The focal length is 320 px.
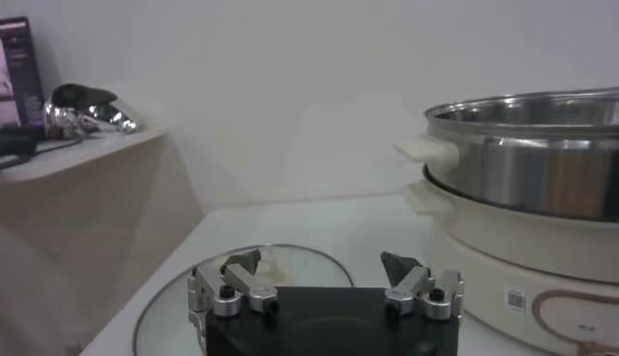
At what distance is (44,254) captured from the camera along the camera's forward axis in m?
0.876

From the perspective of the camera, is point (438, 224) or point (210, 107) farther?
point (210, 107)

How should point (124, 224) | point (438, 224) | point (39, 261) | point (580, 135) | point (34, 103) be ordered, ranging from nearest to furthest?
point (580, 135) → point (438, 224) → point (34, 103) → point (124, 224) → point (39, 261)

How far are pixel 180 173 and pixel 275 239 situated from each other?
0.332 metres

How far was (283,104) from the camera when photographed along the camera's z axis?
0.703m

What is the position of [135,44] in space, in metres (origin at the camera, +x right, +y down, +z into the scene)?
(-0.384, -0.294, 0.690)

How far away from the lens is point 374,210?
663mm

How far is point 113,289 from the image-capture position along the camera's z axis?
896 millimetres

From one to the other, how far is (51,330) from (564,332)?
1269mm

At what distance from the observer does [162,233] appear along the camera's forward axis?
827mm

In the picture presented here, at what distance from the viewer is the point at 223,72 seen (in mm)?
693

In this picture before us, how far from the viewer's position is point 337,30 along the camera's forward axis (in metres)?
0.649

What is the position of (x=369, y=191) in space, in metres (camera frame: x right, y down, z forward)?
(0.137, 0.027, 0.744)

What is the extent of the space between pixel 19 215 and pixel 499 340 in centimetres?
110.4

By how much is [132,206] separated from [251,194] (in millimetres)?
319

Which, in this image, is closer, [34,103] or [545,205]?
[545,205]

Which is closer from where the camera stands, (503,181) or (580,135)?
(580,135)

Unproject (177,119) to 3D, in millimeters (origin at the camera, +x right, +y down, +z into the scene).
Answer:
(-309, -138, 733)

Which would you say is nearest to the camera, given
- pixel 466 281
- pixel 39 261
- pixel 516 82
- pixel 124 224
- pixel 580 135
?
pixel 580 135

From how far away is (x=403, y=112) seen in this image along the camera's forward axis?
0.687m

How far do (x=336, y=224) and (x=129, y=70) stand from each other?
57.3 cm

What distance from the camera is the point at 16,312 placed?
952 mm

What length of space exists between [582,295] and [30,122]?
39.35 inches
